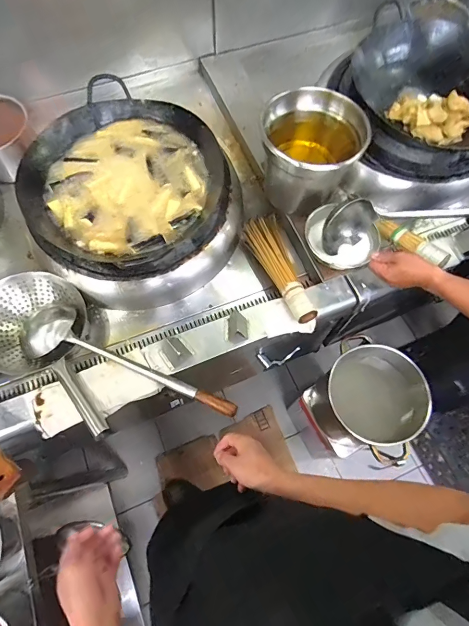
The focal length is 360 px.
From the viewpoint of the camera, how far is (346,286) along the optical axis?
0.87 m

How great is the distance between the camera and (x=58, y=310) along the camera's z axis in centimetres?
79.8

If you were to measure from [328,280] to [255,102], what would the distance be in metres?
0.64

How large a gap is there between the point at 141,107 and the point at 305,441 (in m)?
1.31

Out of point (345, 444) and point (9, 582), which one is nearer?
point (9, 582)

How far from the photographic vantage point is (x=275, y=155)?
769 millimetres

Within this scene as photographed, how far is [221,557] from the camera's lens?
1.488 feet

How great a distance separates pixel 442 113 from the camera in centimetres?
98.0

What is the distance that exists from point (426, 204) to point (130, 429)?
1318 millimetres

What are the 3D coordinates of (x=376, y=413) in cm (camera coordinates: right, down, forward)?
(43.9, 31.0, 111.4)

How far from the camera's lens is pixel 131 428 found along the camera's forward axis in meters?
1.47

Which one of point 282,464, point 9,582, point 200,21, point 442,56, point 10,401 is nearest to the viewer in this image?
point 9,582

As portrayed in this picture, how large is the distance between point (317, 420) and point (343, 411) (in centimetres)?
9.6

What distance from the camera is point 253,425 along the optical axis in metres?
1.53

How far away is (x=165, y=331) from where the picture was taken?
892mm

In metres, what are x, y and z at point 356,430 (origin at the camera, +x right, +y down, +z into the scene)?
(0.395, 0.379, 1.167)

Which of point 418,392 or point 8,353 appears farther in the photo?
point 418,392

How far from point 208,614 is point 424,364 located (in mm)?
1460

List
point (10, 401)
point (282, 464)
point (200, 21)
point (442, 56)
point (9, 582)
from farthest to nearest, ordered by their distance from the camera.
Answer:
point (282, 464)
point (200, 21)
point (442, 56)
point (10, 401)
point (9, 582)

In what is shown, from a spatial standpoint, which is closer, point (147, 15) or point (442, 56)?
point (442, 56)

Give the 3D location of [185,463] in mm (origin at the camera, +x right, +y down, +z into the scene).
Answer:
(-190, 580, 1395)

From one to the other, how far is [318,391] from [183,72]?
1.15 meters

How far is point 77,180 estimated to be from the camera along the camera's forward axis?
0.81m
